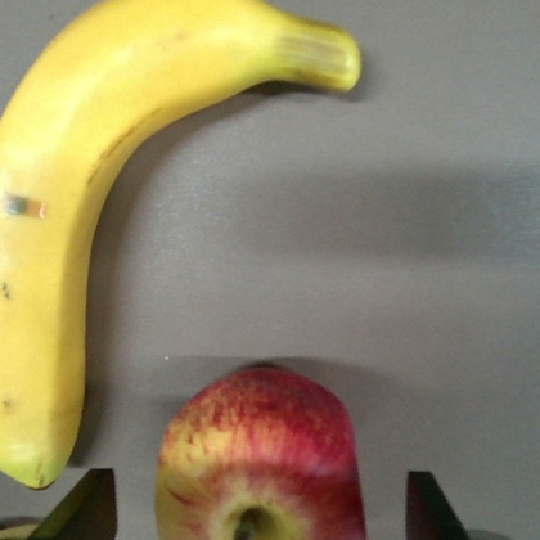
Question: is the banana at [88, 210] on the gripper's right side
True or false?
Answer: false

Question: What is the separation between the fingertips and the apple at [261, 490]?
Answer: roughly 32 mm

